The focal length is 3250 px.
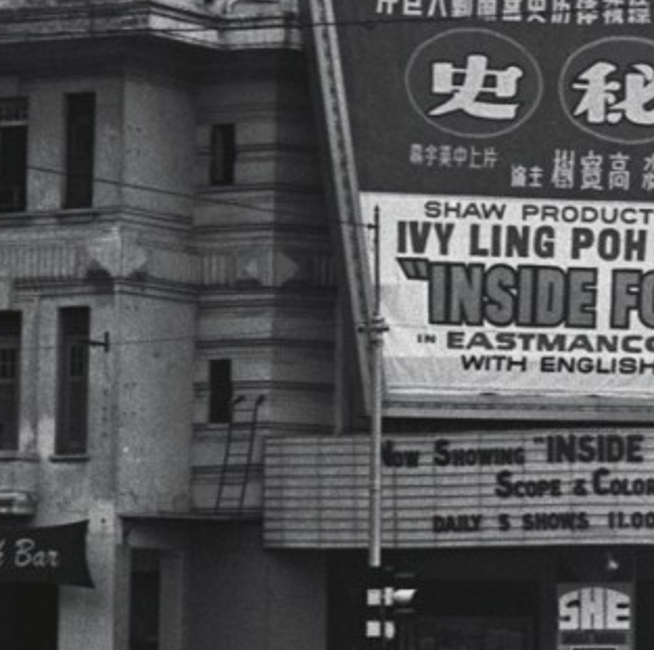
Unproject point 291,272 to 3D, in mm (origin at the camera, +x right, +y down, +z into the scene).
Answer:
(-641, -944, 58698)

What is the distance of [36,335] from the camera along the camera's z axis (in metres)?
57.9

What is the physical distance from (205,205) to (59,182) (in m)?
2.77

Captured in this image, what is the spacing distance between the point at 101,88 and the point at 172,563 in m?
8.66

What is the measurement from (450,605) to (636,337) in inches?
241

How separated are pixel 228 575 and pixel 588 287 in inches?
329

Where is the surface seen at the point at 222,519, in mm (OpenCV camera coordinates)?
(-1877, 3492, 58503)

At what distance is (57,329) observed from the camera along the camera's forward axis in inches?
2278

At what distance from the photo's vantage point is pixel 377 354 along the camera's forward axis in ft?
186

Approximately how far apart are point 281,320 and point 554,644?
781 centimetres

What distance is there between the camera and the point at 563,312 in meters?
58.4

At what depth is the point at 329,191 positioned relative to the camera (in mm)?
57509

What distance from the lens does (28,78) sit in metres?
59.1

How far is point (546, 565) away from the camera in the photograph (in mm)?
59891

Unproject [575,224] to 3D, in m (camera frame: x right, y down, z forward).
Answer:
(4.49, -1.81, 58.57)

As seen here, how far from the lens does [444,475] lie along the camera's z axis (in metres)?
57.5

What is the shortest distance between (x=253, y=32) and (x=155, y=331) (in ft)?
18.5

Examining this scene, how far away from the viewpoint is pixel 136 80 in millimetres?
58284
